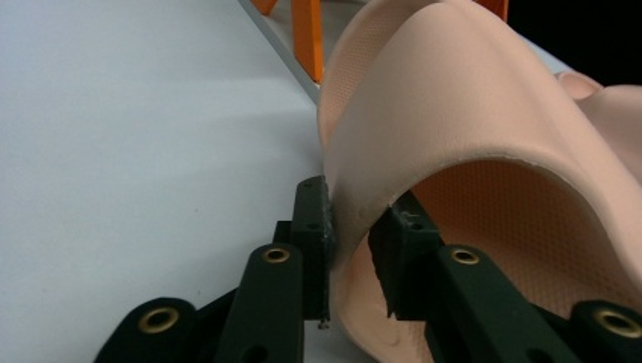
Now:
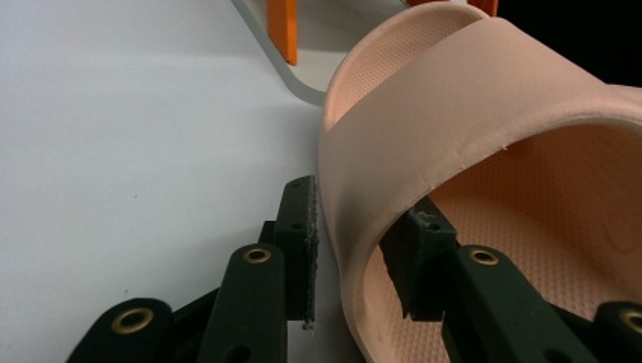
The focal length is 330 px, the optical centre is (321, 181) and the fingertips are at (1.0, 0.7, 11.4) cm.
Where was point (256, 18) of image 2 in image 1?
[283, 43]
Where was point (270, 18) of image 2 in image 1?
[296, 42]
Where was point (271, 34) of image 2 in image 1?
[298, 56]
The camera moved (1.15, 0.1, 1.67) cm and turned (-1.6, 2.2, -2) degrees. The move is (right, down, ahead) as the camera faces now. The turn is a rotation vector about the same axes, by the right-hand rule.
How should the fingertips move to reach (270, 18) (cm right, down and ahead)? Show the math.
Same point in image 1: (296, 42)
Lens distortion: small
Without the rotation = (296, 42) rotated by (1.6, -2.2, 2) degrees = (288, 29)
Disparity in x = 288 − 270 = 18 px
Pixels from centre = 288 − 321 = -33 px
Depth = (focal length × move right − pixels from centre × move ahead) ÷ disparity = (330 × 1.15 − (-33) × 1.67) ÷ 18 = (379.5 − (-55.11)) ÷ 18 = 434.61 ÷ 18 = 24.1 cm
Right of the camera = (x − centre x) × depth ÷ focal length = (270 − 321) × 24.1 ÷ 330 = -3.7 cm
Down from the camera = (y − centre y) × depth ÷ focal length = (18 − 181) × 24.1 ÷ 330 = -11.9 cm
From the fingertips = (right, down, depth) − fingertips = (-3.7, -11.9, 24.1) − (1.0, 0.7, 11.4) = (-4.7, -12.6, 12.7) cm
Between the fingers? no
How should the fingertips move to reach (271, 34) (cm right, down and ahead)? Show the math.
Same point in image 1: (298, 56)
Lens distortion: small
Without the rotation = (298, 56) rotated by (1.6, -2.2, 2) degrees = (290, 44)
Disparity in x = 290 − 271 = 19 px
Pixels from centre = 290 − 321 = -31 px
Depth = (focal length × move right − pixels from centre × move ahead) ÷ disparity = (330 × 1.15 − (-31) × 1.67) ÷ 19 = (379.5 − (-51.77)) ÷ 19 = 431.27 ÷ 19 = 22.7 cm
Right of the camera ≈ -3.4 cm
Down from the camera ≈ -10.3 cm
From the fingertips = (right, down, depth) − fingertips = (-3.4, -10.3, 22.7) − (1.0, 0.7, 11.4) = (-4.4, -11.0, 11.3) cm
Between the fingers? no
